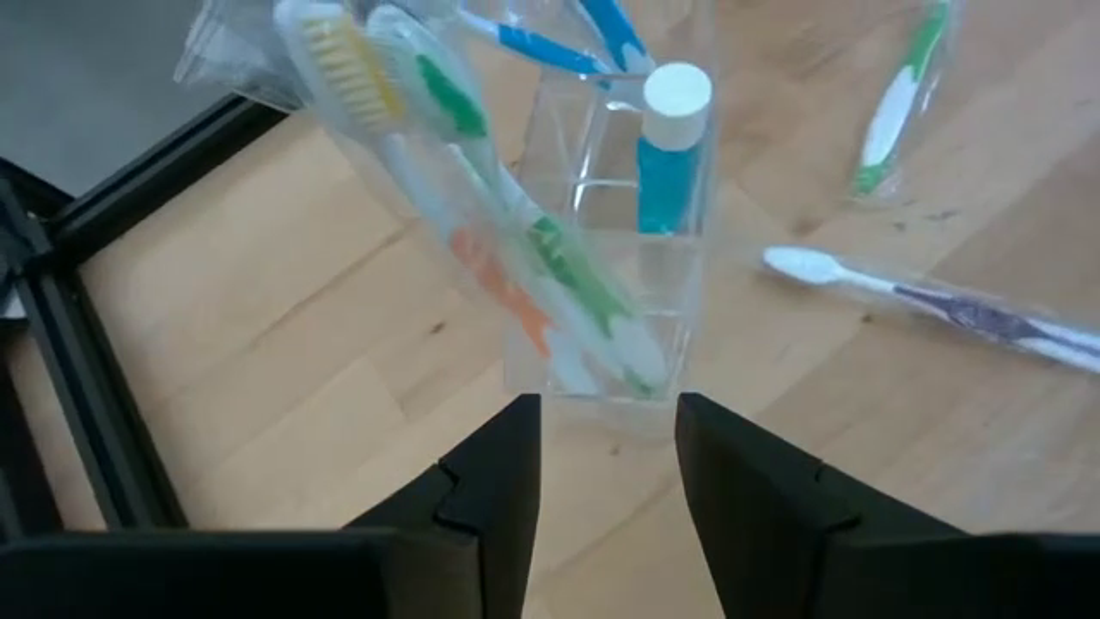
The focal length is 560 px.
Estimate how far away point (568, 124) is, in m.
0.301
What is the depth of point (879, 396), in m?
0.233
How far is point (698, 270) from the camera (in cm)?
26.2
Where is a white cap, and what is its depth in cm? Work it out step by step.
Position in the image: (678, 93)
Edge pixels: (678, 62), (678, 150)
Span in the image = 150 − 62 = 88 px
Physical span ≈ 2.9 cm
Depth = focal length × physical span / span in the image = 560 × 2.9 / 88 = 18.5 cm
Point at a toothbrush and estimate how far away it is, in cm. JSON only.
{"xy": [808, 265], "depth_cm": 24.1}
